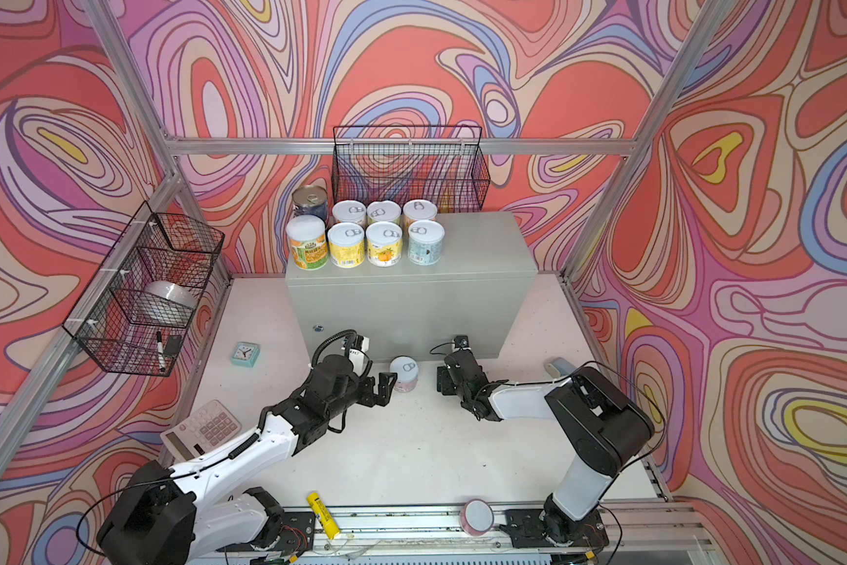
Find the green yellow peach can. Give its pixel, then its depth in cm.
(309, 257), 72.8 cm
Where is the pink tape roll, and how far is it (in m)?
(477, 517), 0.726 m
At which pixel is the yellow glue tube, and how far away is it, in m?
(320, 508), 0.758 m
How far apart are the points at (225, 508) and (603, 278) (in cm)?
114.4
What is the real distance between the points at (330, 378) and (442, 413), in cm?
43.2
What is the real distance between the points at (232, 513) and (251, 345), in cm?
52.3
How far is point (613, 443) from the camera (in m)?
0.475
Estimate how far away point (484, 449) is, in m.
0.857
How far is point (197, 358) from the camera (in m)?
1.077
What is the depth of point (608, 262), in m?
1.067
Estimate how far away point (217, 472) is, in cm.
46.4
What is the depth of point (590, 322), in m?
1.172
